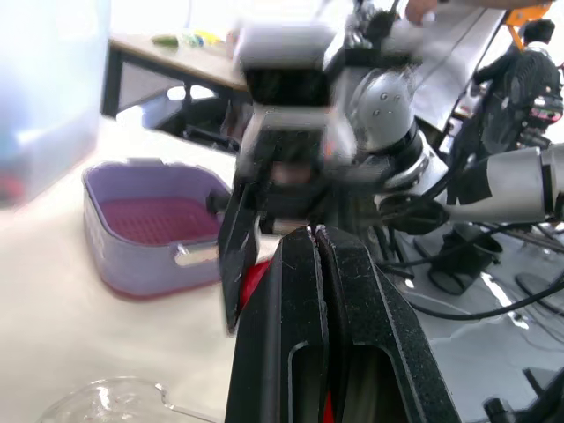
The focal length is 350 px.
Q: camera to the lilac basin at <150, 269> distance pls
Reply in plain English.
A: Its depth is about 29.5cm.
Q: the depth at the surface at <317, 46>? Reply in plain English.
A: 13.7cm, roughly.
Q: Ranking the surface at <406, 134> and the surface at <78, 228> by distance from the camera, which comes out farther? Reply in plain English.
A: The surface at <78, 228> is the more distant one.
Q: Given the surface at <132, 218> and the surface at <128, 321>, return the one farther from the camera. Reply in plain English.
A: The surface at <132, 218> is further.
Q: How far off is the surface at <343, 55> from whoever took this picture? Reply in plain English.
A: Looks like 14.5cm.
Q: What's the camera depth reading for the surface at <290, 77>? Reply in plain English.
A: Somewhere near 15.0cm.
Q: Please compute the straight-line distance between the lilac basin at <150, 269> and the surface at <406, 134>. Reply in plain English.
A: The distance is about 23.9cm.
